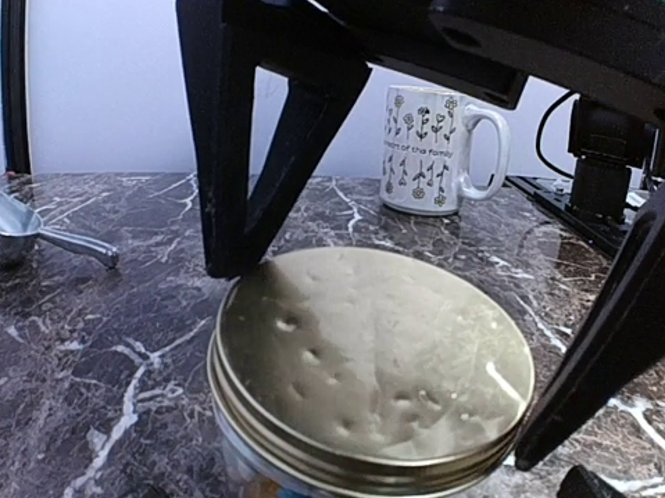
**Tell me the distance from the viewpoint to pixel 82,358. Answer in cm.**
21.1 cm

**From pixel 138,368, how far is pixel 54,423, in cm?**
5.1 cm

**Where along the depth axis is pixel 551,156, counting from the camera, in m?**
0.663 m

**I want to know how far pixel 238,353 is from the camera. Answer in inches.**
4.1 in

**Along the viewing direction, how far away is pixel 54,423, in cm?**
16.7 cm

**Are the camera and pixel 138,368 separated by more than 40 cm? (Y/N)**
N

